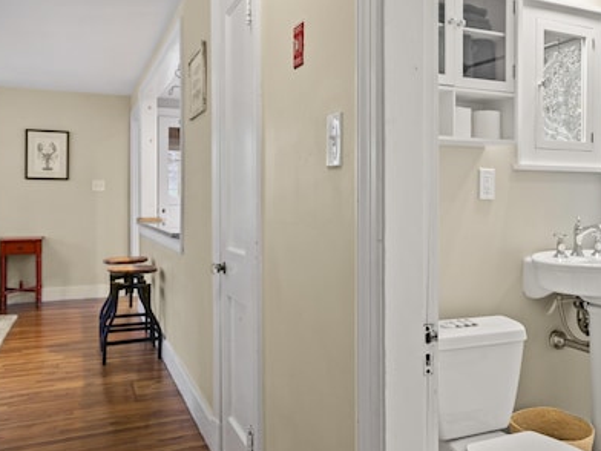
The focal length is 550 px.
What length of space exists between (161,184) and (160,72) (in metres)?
2.23

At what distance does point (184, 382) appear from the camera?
3.24 metres

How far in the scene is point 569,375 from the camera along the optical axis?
2319 mm

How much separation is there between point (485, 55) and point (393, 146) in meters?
1.25

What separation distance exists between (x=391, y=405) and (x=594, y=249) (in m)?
1.66

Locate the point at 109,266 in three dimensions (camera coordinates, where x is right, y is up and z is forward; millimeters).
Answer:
(-1366, -287, 4152)

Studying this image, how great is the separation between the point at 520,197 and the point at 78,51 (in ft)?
12.5

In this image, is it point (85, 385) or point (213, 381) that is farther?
point (85, 385)

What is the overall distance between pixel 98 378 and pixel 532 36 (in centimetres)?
314

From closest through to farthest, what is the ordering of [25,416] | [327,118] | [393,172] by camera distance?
1. [393,172]
2. [327,118]
3. [25,416]

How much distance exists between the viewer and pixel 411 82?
3.64 ft

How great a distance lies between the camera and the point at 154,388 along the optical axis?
135 inches

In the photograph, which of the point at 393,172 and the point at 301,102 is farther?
the point at 301,102

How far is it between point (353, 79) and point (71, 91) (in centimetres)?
589

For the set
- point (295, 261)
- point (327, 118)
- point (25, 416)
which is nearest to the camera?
point (327, 118)

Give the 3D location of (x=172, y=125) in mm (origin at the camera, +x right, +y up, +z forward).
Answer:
(-1519, 1210, 6736)

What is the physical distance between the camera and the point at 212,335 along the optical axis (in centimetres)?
262

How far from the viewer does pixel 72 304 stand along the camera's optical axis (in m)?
6.10

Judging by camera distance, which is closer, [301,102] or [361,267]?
[361,267]

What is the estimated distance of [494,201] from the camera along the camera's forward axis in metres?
2.19

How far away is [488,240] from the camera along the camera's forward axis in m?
2.18

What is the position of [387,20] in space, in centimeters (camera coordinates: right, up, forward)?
(18, 41, 109)

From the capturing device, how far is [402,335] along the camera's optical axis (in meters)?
1.12
